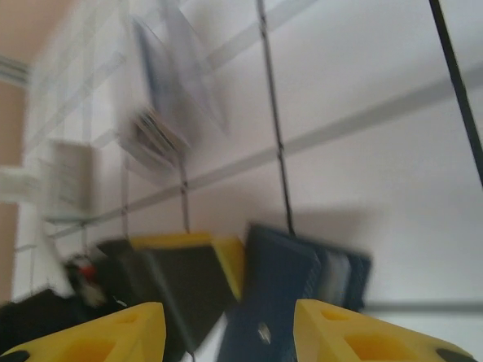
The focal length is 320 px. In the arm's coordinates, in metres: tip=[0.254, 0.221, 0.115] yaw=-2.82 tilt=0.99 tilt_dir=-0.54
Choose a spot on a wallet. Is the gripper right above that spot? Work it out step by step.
Wallet: pixel (287, 326)
Going straight down, the gripper lands at: (369, 295)
Gap right in the picture: about -0.032 m
Gap up in the picture: about -0.015 m
Picture right, in the arm's axes = (cos(yaw), sin(yaw)) = (cos(-2.82), sin(-2.82)) = (-0.949, -0.316)
Picture up, in the arm's axes = (-sin(yaw), cos(yaw)) = (0.316, -0.949)
Move = gap right * picture right + gap up * picture up = -0.032 * (-0.949, -0.316) + (-0.015) * (0.316, -0.949) = (0.026, 0.024) m
Goal = tip + move = (0.254, 0.221) + (0.026, 0.024) = (0.280, 0.245) m
Length of the move = sqrt(0.026^2 + 0.024^2) = 0.035 m
Lined up (within 0.02 m)? 0.035 >= 0.02, so no
